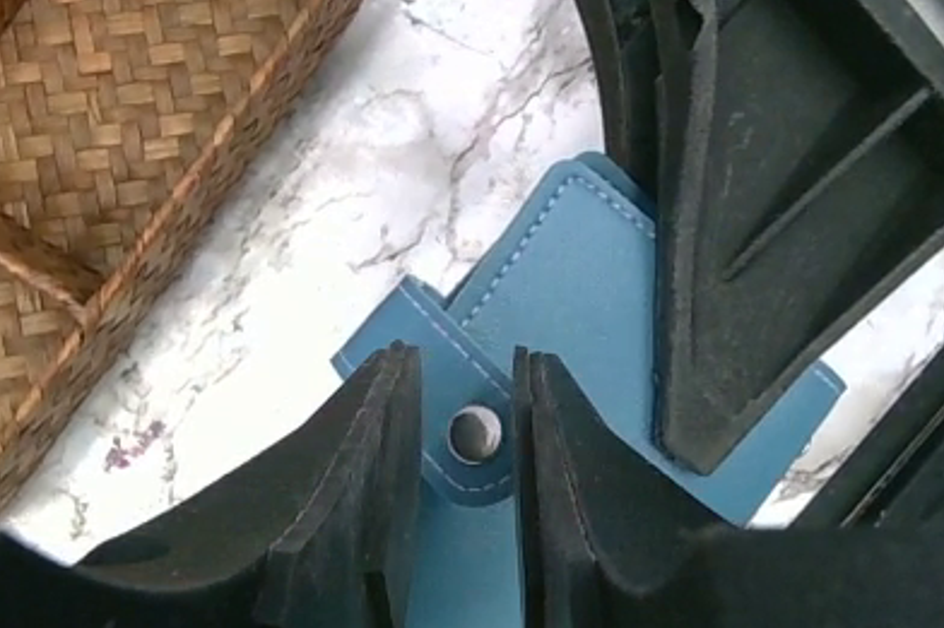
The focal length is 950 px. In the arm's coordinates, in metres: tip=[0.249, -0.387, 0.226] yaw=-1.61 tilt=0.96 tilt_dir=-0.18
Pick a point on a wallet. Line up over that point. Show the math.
Wallet: pixel (562, 289)
Where the gripper would land: (453, 370)
Offset right in the image ≈ 0.020 m
Offset up in the image ≈ 0.014 m
Image right, in the arm's axes = (cos(yaw), sin(yaw)) = (cos(-1.61), sin(-1.61)) = (-0.039, -0.999)
Image up, in the arm's axes = (-sin(yaw), cos(yaw)) = (0.999, -0.039)
Move = offset right × image right + offset up × image up = 0.020 × (-0.039, -0.999) + 0.014 × (0.999, -0.039) = (0.013, -0.021) m
New position = tip + move = (0.249, -0.387) + (0.013, -0.021) = (0.262, -0.408) m
Length of the move = √(0.013² + (-0.021)²) = 0.025 m
Lined up already (within 0.02 m)? 0.025 ≥ 0.02, so no
